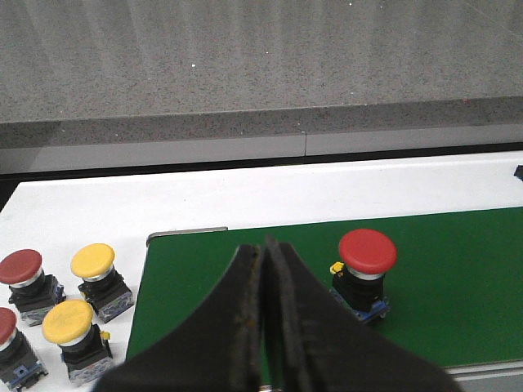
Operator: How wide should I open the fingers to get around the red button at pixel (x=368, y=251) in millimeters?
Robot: 39 millimeters
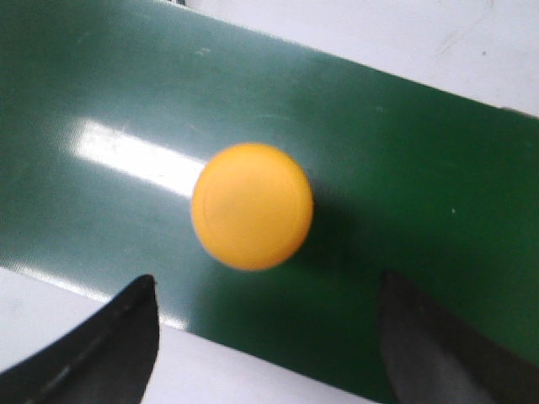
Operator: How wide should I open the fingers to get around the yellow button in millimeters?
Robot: 38 millimeters
